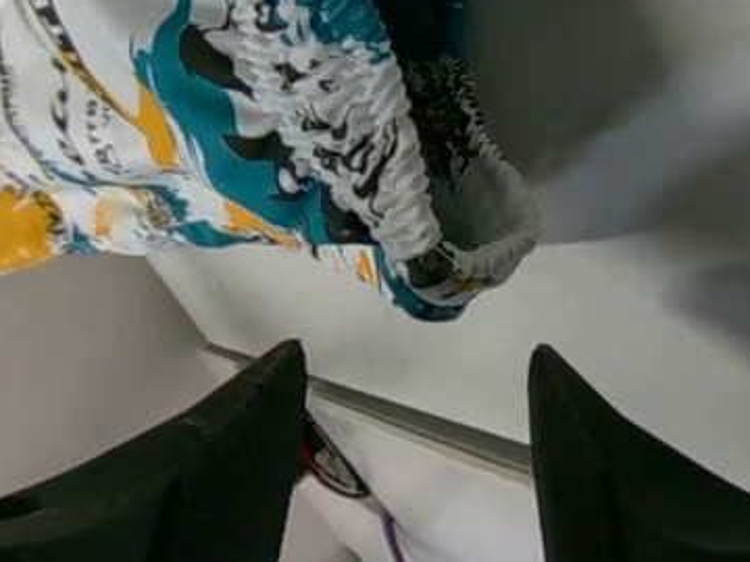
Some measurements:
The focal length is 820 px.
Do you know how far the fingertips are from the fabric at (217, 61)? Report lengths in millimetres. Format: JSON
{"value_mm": 62}
